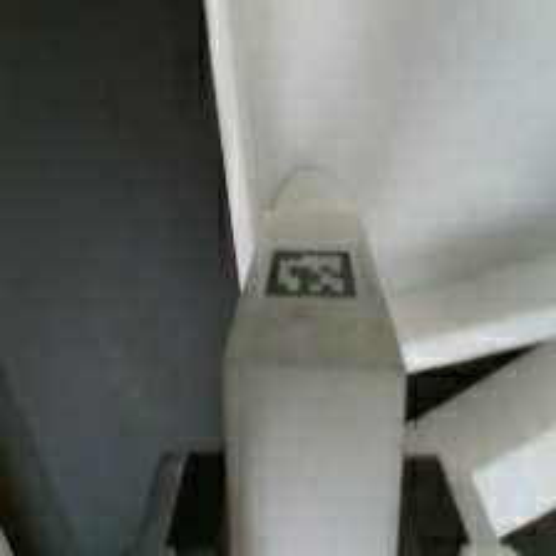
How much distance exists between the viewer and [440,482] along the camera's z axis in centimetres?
7.6

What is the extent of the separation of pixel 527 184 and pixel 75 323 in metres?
0.193

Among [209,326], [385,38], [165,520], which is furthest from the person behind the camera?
[209,326]

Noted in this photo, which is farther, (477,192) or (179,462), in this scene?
(477,192)

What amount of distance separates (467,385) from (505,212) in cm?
4.5

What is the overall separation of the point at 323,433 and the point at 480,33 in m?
0.121

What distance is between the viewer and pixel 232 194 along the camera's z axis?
0.132 metres

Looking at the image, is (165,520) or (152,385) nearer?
(165,520)

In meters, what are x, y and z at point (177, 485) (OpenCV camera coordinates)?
(-0.021, 0.024, 0.078)

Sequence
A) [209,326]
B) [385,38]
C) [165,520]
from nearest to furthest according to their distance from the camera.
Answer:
1. [165,520]
2. [385,38]
3. [209,326]

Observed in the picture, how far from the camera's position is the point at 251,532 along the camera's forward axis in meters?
0.067

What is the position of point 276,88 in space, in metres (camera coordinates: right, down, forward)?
(-0.002, -0.040, 0.151)

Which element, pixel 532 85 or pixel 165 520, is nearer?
pixel 165 520

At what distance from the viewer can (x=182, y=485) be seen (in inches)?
3.06

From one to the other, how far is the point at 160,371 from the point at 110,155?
0.058m

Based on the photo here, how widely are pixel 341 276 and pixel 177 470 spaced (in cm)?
4.0

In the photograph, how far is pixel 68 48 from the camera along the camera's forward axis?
15.5 centimetres

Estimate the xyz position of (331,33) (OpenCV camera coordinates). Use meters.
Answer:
(0.018, -0.050, 0.146)

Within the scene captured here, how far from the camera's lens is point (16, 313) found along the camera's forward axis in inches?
7.05

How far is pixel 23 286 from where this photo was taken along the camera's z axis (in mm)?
176

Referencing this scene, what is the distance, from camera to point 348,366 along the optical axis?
62 mm

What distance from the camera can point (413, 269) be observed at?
0.529ft

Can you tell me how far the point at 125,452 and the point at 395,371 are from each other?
0.539ft
